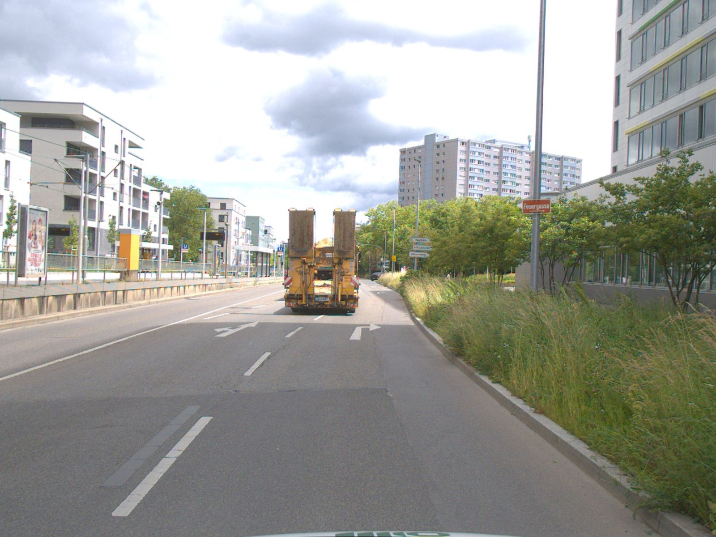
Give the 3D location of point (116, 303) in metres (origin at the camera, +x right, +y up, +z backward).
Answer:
(-8.90, -1.21, -26.53)

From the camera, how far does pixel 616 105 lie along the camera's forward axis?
5533 centimetres

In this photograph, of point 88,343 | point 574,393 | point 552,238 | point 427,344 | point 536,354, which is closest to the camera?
point 574,393

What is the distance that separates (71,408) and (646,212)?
40.0ft

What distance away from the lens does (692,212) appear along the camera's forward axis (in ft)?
44.0

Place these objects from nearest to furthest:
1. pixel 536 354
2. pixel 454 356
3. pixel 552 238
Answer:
pixel 536 354
pixel 454 356
pixel 552 238

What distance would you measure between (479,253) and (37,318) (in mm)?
19690

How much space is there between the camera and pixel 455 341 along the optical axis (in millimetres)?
12262

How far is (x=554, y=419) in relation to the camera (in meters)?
7.16

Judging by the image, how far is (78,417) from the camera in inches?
290

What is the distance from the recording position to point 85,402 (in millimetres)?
8267

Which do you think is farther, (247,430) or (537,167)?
(537,167)

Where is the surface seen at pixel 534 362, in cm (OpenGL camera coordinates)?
(209, -106, -860)

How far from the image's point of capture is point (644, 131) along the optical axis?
164 ft

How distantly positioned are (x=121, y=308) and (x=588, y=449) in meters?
22.3

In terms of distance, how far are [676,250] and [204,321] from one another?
12694 mm

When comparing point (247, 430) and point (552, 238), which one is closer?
point (247, 430)

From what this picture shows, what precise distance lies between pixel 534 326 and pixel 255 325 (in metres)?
10.7

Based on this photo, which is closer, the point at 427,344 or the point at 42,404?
the point at 42,404

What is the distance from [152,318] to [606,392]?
57.0ft

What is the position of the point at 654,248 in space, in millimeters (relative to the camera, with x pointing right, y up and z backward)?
(6542, 432, -15972)

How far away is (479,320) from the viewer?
12.6 metres

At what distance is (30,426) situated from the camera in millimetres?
6904
